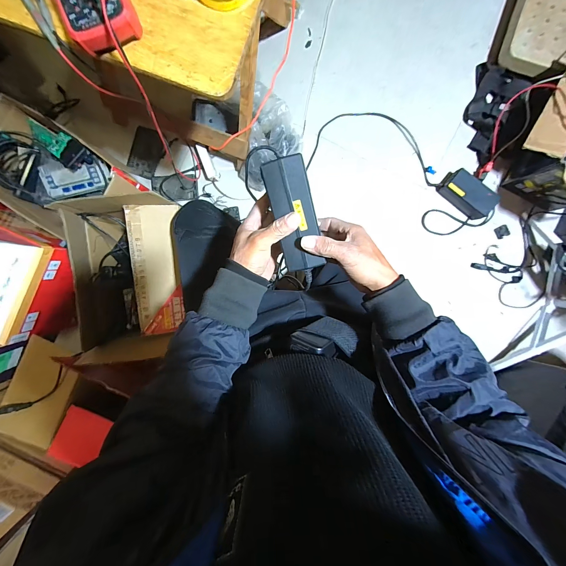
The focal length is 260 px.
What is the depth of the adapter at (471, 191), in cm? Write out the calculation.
Endpoints: (445, 176), (491, 212)
Physical size ≈ 19.4 cm
Size in the image = sqrt((491 - 445)^2 + (212 - 176)^2) = 58 px
Depth = focal length * physical size / size in the image = 260 * 19.4 / 58 = 87.0 cm
